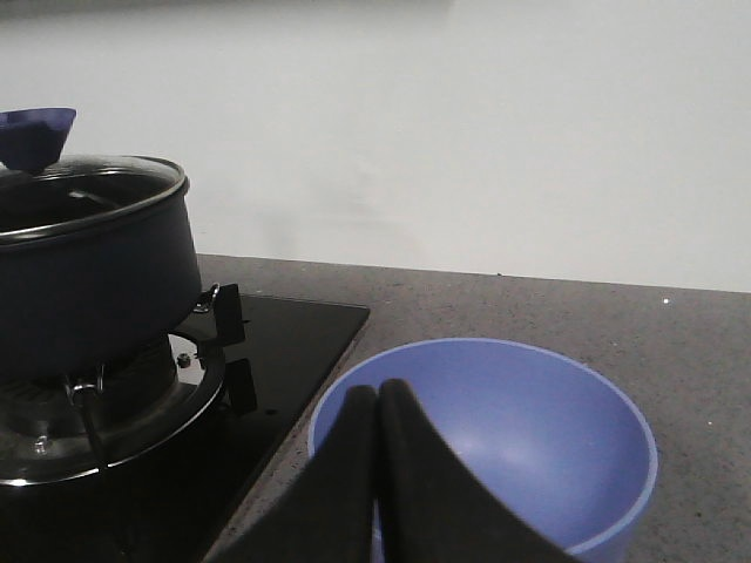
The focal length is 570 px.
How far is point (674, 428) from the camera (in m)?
0.356
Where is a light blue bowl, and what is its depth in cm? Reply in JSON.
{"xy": [554, 439], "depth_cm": 29.8}
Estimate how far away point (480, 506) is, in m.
0.071
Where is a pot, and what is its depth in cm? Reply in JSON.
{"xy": [100, 276], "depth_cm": 31.7}
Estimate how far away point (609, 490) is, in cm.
25.6
